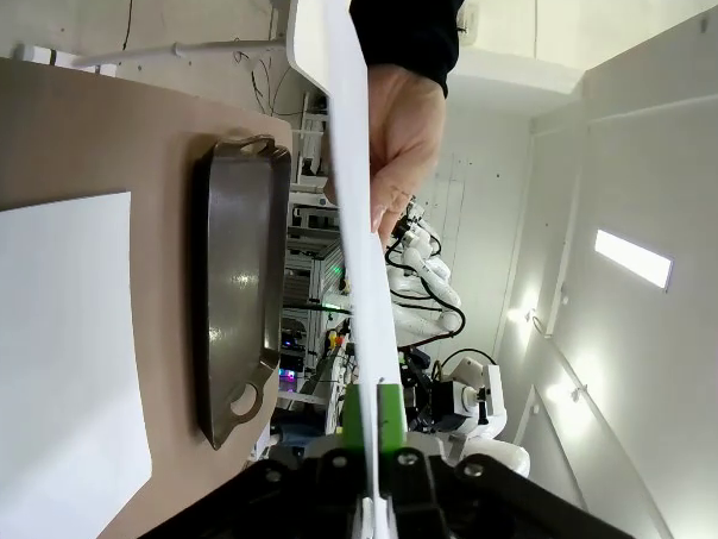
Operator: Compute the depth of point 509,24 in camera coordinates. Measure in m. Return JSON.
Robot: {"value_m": 3.31}
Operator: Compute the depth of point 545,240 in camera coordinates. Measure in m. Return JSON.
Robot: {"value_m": 3.77}
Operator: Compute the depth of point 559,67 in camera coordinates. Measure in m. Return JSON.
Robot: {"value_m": 3.04}
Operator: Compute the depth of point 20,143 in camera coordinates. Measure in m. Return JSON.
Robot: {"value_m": 0.20}
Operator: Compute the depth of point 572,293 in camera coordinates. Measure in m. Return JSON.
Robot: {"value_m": 3.13}
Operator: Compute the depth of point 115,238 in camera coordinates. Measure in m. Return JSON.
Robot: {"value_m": 0.32}
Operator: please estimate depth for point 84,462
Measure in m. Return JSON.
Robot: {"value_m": 0.28}
